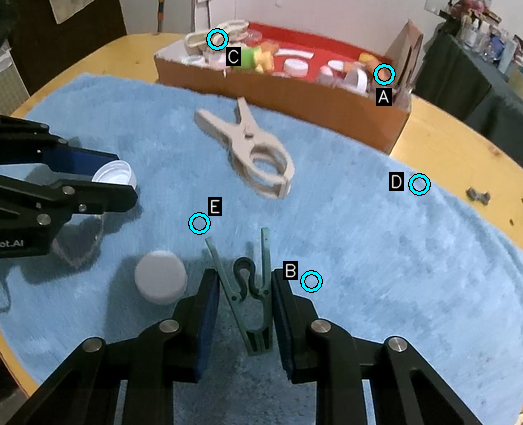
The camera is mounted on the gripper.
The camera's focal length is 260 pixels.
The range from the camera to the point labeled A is 0.248 m.
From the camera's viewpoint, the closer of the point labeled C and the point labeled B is the point labeled B.
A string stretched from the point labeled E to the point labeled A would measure 0.268 m.
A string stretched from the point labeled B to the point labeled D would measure 0.142 m.
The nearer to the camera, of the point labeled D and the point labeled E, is the point labeled E.
